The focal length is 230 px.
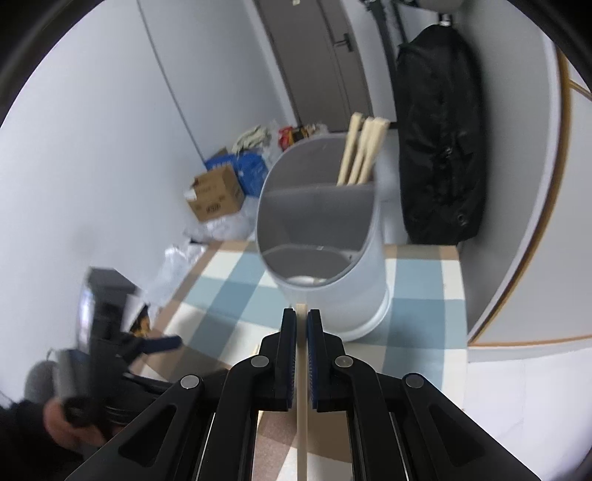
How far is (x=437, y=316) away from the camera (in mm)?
212

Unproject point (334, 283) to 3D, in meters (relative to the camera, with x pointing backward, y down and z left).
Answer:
(-0.159, 0.021, -0.022)

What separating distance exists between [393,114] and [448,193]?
199.0 cm

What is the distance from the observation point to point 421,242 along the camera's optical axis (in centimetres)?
42.1

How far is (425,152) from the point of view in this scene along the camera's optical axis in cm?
29.3

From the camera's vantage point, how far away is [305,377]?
0.11m

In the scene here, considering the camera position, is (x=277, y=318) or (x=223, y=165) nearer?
(x=277, y=318)

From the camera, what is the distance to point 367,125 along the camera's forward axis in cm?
14.1

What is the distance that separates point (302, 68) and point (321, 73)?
0.20 m

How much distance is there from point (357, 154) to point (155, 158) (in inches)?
44.05

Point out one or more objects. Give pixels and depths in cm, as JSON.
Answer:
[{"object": "checked tablecloth", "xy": [237, 296], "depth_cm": 31.5}, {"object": "grey utensil holder", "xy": [326, 259], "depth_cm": 17.4}, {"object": "single wooden chopstick", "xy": [302, 400], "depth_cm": 10.9}]

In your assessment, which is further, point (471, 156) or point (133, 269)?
point (133, 269)

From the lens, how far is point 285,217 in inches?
8.25

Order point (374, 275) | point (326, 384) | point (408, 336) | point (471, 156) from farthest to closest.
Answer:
point (471, 156) → point (408, 336) → point (374, 275) → point (326, 384)

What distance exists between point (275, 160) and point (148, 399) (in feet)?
4.95

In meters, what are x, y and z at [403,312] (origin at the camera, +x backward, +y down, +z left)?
(-0.230, 0.064, -0.112)

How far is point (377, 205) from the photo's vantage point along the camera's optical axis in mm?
152

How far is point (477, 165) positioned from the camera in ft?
0.86
